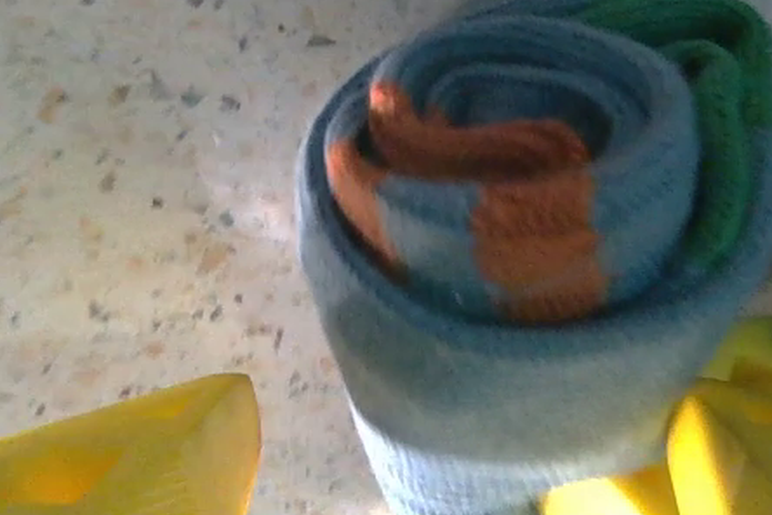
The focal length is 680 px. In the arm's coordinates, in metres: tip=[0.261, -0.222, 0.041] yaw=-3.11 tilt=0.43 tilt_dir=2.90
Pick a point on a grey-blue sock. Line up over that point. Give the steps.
Grey-blue sock: at (505, 272)
Spot straight below the gripper: (461, 413)
Gap right in the picture ≈ 0.003 m
Gap up in the picture ≈ 0.030 m
Picture right, in the arm's axes = (cos(yaw), sin(yaw)) = (cos(-3.11), sin(-3.11)) = (-1.000, -0.032)
Picture up, in the arm's axes = (-sin(yaw), cos(yaw)) = (0.032, -1.000)
Move = gap right · picture right + gap up · picture up = 0.003 · (-1.000, -0.032) + 0.030 · (0.032, -1.000) = (-0.002, -0.030) m
Target = tip + move = (0.261, -0.222) + (-0.002, -0.030) = (0.259, -0.252) m
Length of the move = √((-0.002)² + (-0.030)²) = 0.030 m
Lined up already (within 0.02 m)? 0.030 ≥ 0.02, so no
